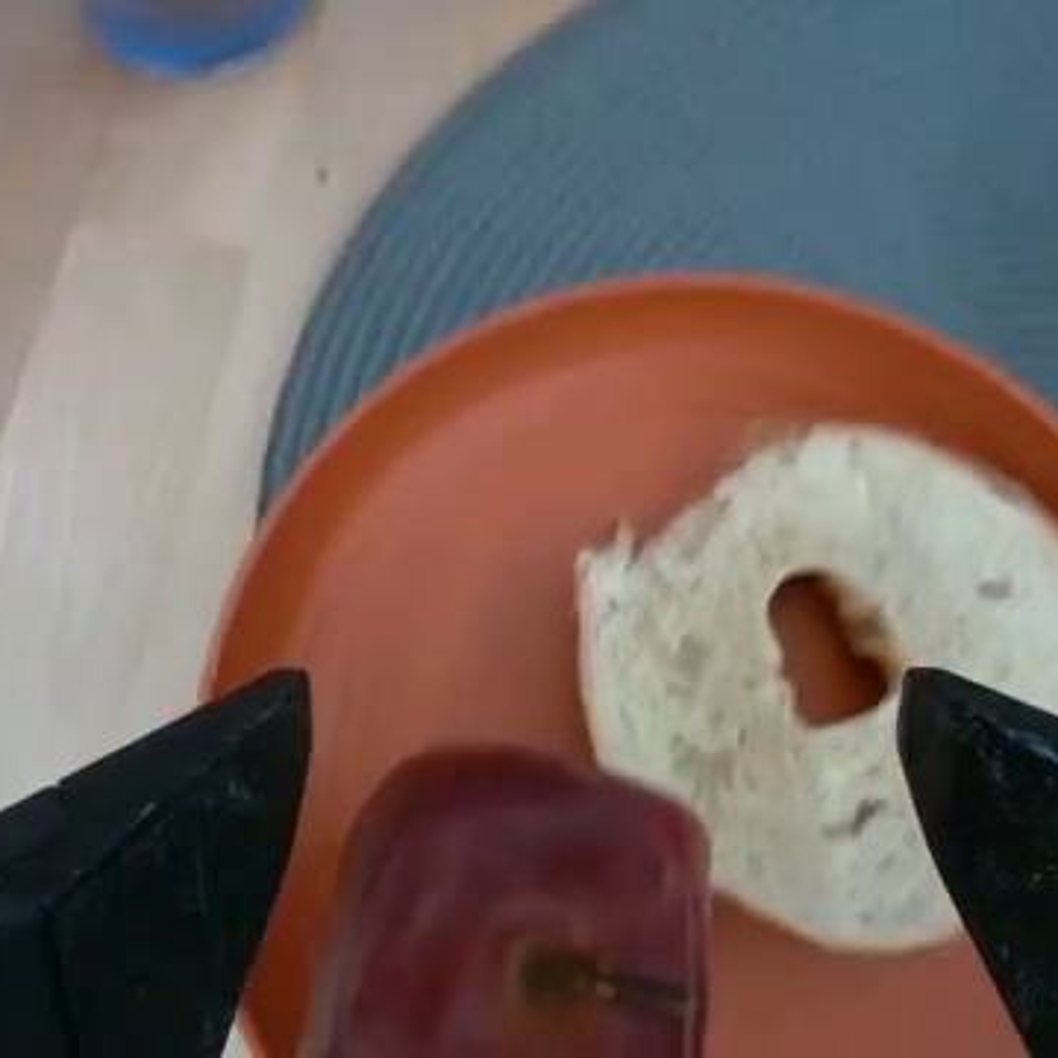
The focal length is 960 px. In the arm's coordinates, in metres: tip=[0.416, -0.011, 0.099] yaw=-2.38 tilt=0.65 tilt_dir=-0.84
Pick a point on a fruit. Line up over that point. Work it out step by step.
Fruit: at (509, 897)
Spot straight below the gripper: (549, 765)
Offset right in the picture ≈ -0.009 m
Offset up in the picture ≈ -0.023 m
Picture right, in the arm's axes = (cos(yaw), sin(yaw)) = (cos(-2.38), sin(-2.38)) = (-0.724, -0.690)
Picture up, in the arm's axes = (-sin(yaw), cos(yaw)) = (0.690, -0.724)
Move = offset right × picture right + offset up × picture up = -0.009 × (-0.724, -0.690) + (-0.023) × (0.690, -0.724) = (-0.009, 0.023) m
Goal = tip + move = (0.416, -0.011) + (-0.009, 0.023) = (0.407, 0.012) m
Length of the move = √((-0.009)² + 0.023²) = 0.025 m
Lined up before the move (within 0.02 m)? 0.025 ≥ 0.02, so no
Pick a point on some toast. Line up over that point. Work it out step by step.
Toast: at (856, 662)
Spot straight below the gripper: (549, 765)
Offset right in the picture ≈ 0.064 m
Offset up in the picture ≈ 0.021 m
Picture right, in the arm's axes = (cos(yaw), sin(yaw)) = (cos(-2.38), sin(-2.38)) = (-0.724, -0.690)
Picture up, in the arm's axes = (-sin(yaw), cos(yaw)) = (0.690, -0.724)
Move = offset right × picture right + offset up × picture up = 0.064 × (-0.724, -0.690) + 0.021 × (0.690, -0.724) = (-0.032, -0.059) m
Goal = tip + move = (0.416, -0.011) + (-0.032, -0.059) = (0.384, -0.070) m
Length of the move = √((-0.032)² + (-0.059)²) = 0.067 m
Lined up before the move (within 0.02 m)? 0.067 ≥ 0.02, so no
